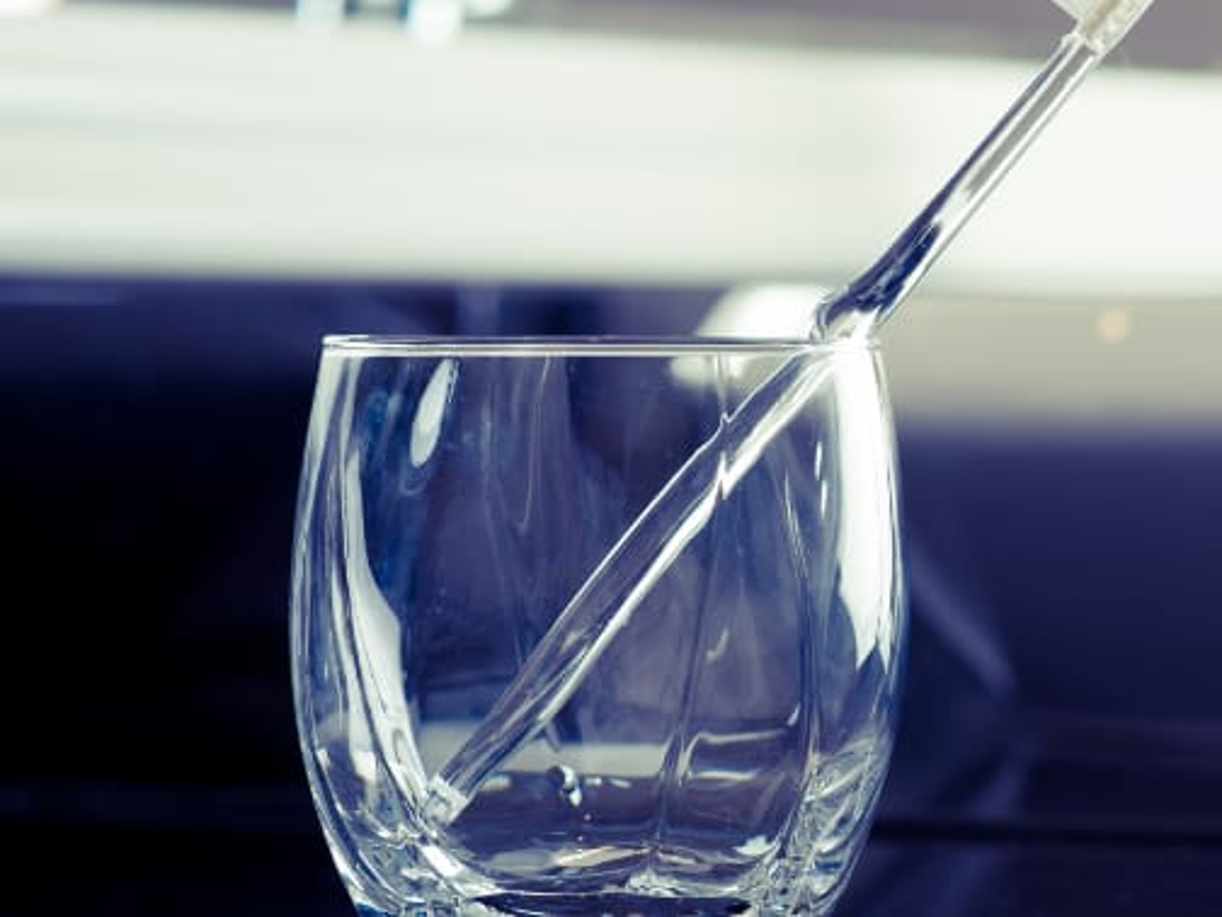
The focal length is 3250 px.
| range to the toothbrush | 480 millimeters. |
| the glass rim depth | 457 millimeters. |
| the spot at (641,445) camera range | 454 millimeters. |
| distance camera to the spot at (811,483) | 460 millimeters. |
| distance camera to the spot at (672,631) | 456 millimeters. |
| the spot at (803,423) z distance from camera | 461 millimeters. |
